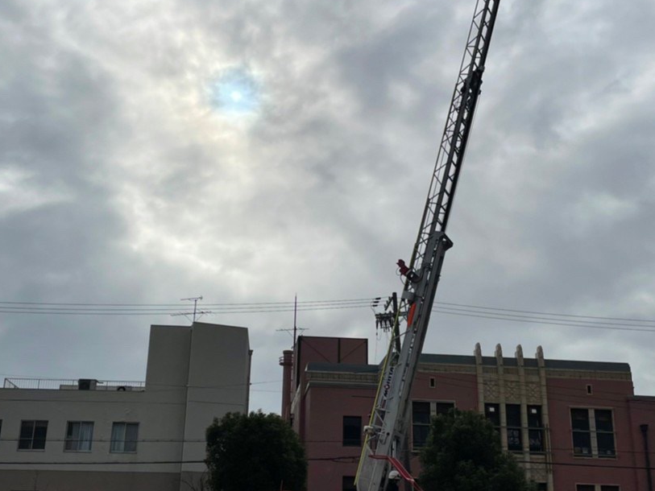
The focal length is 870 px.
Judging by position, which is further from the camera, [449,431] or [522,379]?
[522,379]

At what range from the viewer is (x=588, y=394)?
46.4 metres

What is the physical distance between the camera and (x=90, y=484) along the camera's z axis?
49627 millimetres

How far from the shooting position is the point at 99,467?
1980 inches

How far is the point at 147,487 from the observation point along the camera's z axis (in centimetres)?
5009

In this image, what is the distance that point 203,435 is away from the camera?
169 ft

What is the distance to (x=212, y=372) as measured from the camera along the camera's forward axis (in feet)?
175

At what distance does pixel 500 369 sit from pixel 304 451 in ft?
38.6

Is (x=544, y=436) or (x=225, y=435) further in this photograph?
(x=544, y=436)

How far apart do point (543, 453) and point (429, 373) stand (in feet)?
23.0

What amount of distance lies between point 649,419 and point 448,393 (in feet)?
35.8

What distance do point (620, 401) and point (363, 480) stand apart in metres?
29.9

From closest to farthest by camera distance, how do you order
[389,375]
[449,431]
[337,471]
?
[389,375], [449,431], [337,471]

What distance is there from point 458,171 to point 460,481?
14.0m

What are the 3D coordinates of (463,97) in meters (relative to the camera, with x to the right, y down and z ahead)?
(3.82, -4.13, 24.53)

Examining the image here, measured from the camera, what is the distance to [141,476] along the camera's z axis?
50306 mm

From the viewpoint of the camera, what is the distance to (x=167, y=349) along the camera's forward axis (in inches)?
2118

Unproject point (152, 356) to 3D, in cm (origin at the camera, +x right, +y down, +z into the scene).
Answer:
(-1072, 687, 5353)

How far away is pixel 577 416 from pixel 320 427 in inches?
536

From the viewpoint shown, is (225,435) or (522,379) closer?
(225,435)

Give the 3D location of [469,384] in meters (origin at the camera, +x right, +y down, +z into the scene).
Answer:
(7.36, 7.24, 45.50)

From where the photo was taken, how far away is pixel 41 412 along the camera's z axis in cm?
5093

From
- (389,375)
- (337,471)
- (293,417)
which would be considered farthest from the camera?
(293,417)
